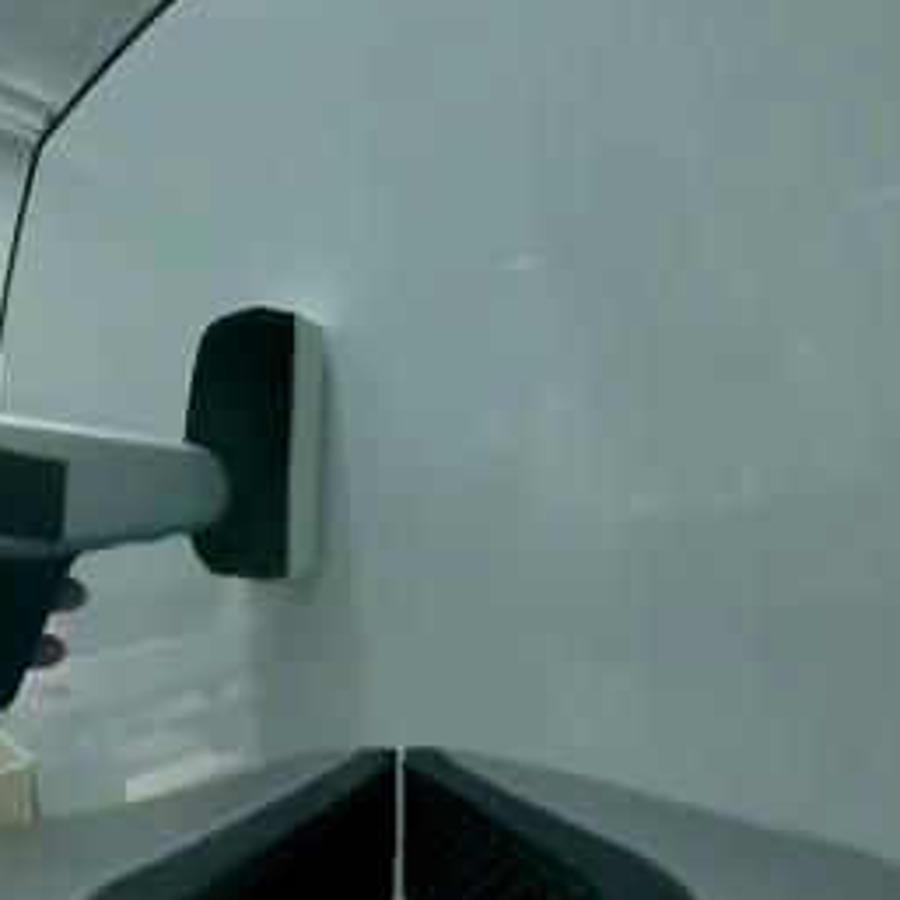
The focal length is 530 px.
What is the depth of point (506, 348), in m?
0.171
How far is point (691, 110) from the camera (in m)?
0.137
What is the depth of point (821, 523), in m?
0.115
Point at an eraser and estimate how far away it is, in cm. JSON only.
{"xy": [257, 446], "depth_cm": 19.9}
